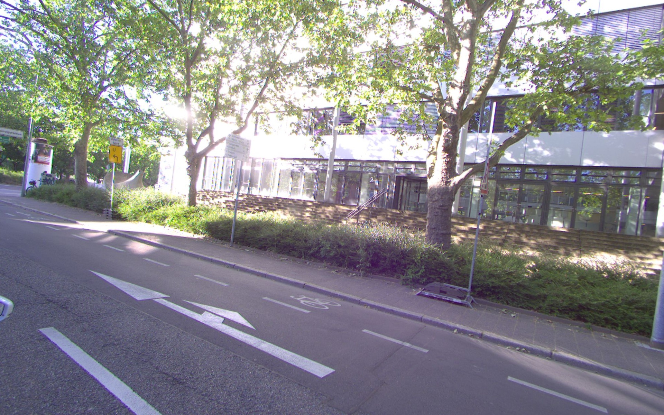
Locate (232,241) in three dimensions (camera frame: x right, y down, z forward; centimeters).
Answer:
(-335, 80, 1129)

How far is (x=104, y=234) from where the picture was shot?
1148 cm

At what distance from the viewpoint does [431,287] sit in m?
7.35

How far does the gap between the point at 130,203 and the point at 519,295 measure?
1515 cm

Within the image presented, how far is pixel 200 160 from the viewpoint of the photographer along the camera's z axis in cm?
1454

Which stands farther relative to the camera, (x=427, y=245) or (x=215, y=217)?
(x=215, y=217)

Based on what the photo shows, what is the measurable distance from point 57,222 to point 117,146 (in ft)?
13.2

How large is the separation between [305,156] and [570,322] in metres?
21.8

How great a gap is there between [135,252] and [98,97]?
1582cm

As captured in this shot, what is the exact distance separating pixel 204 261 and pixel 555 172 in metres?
22.1

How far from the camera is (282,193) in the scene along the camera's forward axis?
2843 centimetres

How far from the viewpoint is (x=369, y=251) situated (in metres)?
8.99

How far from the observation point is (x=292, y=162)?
27222 mm

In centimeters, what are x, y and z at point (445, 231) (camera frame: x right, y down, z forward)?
(283, 36, 861)

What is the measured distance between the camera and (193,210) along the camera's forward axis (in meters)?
13.6

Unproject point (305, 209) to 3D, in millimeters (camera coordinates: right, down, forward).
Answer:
(-1604, -424, 19760)

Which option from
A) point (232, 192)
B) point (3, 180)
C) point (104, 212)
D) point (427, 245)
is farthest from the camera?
point (3, 180)

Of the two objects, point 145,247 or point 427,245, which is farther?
point 145,247

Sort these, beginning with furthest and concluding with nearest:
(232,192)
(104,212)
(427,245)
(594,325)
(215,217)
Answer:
(232,192) > (104,212) > (215,217) > (427,245) > (594,325)

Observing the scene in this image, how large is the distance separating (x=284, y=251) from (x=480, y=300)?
5721 millimetres

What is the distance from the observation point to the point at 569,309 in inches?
263

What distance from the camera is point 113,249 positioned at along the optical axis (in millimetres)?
8752

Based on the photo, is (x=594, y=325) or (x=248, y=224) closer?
(x=594, y=325)
